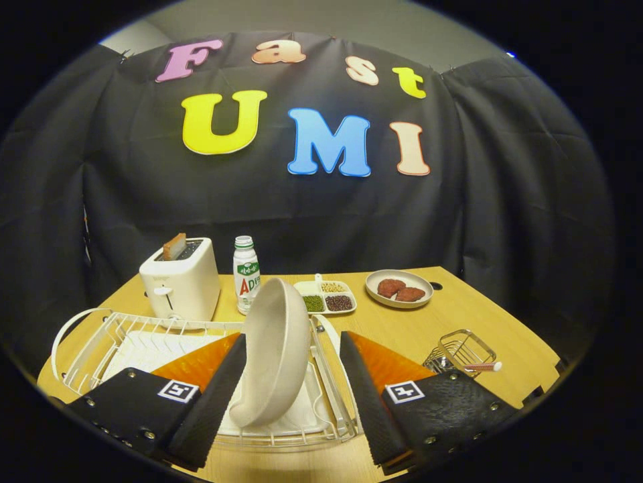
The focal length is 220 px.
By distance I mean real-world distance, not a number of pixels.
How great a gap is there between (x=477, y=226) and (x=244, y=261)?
104.2 cm

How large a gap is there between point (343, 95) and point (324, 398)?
107.4 cm

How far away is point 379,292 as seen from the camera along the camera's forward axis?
0.56 metres

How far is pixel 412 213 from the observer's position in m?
0.89

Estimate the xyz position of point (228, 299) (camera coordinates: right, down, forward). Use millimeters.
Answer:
(-222, 160, 476)

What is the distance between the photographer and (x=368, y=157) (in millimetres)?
803

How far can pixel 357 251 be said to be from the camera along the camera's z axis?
0.87m

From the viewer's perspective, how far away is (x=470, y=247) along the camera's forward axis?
0.91 m

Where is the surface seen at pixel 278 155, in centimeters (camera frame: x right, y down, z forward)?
(-14.2, -34.9, 70.8)

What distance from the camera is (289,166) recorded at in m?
0.73

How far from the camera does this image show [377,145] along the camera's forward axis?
0.80 meters

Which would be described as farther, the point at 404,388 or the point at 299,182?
the point at 299,182

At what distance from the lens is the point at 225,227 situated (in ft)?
2.32

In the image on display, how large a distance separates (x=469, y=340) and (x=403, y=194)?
2.309ft

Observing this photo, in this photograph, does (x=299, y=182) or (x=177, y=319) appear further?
(x=299, y=182)

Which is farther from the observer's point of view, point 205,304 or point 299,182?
point 299,182

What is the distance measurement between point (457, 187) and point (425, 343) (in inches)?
35.92
